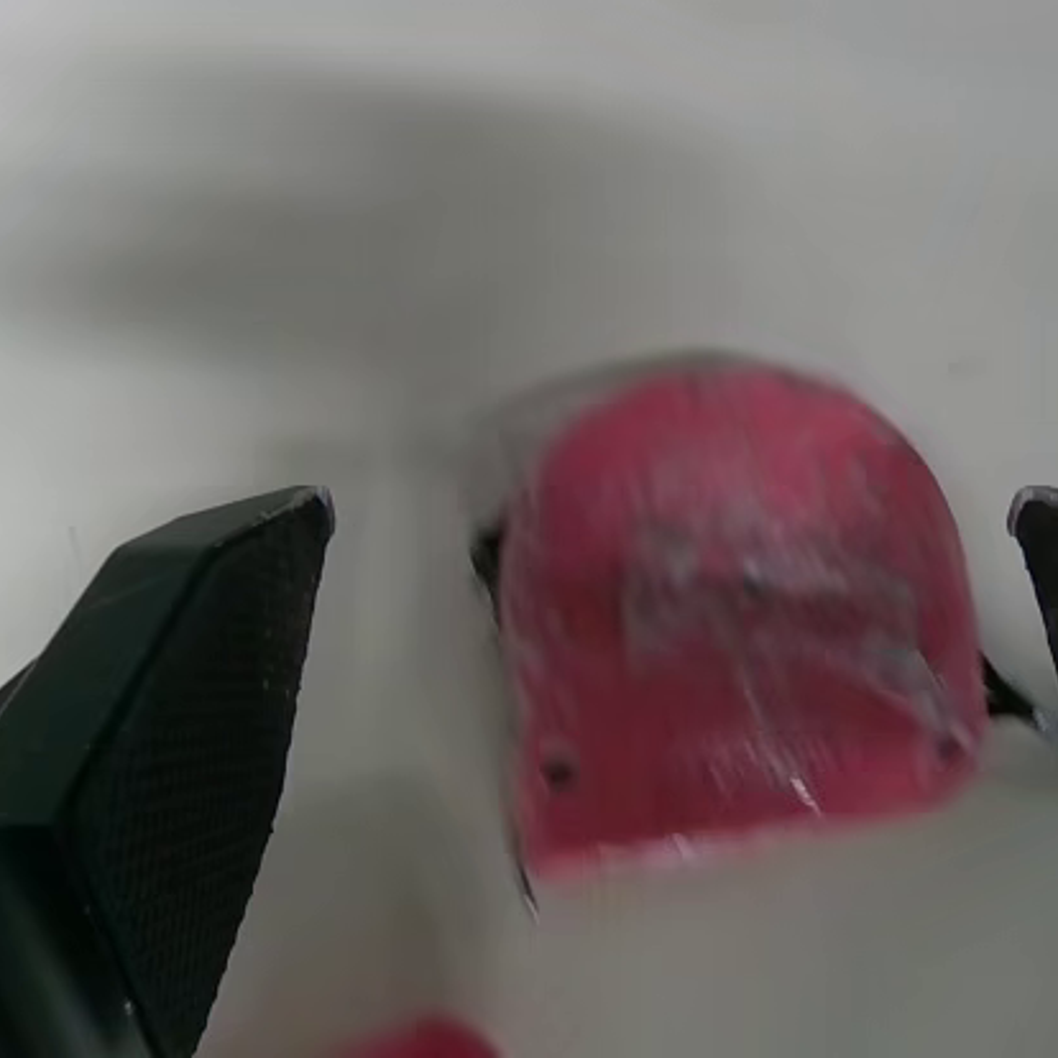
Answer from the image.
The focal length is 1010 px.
Operator: Not the length, the width: how wide is the red tape measure?
a: 2.0 inches b: 0.4 inches c: 1.2 inches d: 0.7 inches
Robot: a
Operator: What distance is the red tape measure from the camera at?
a: 3.9 inches b: 0.5 inches c: 2.0 inches d: 1.0 inches
Robot: a
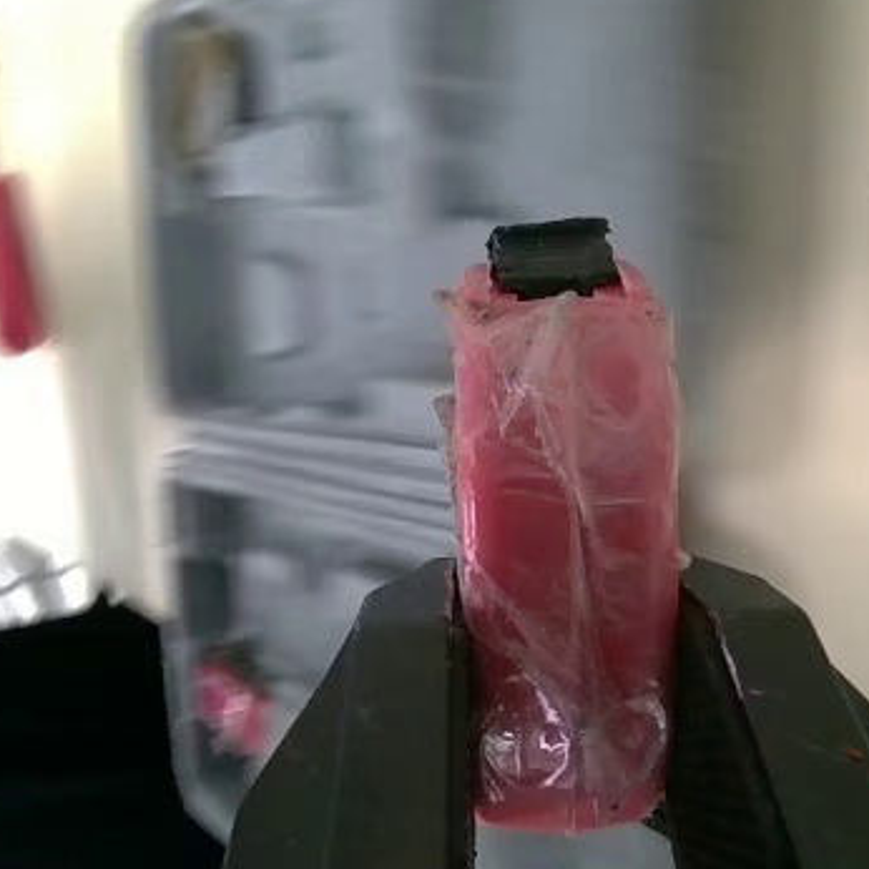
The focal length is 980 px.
Operator: What distance is the red tape measure from the camera at?
a: 16.6 inches b: 9.4 inches c: 3.0 inches d: 5.3 inches
Robot: c
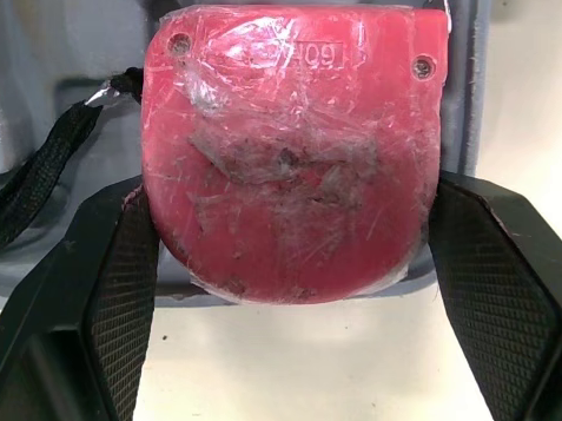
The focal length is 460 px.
Operator: What distance is the red tape measure from the camera at?
a: 2.1 inches b: 1.3 inches c: 0.9 inches d: 3.3 inches
Robot: d
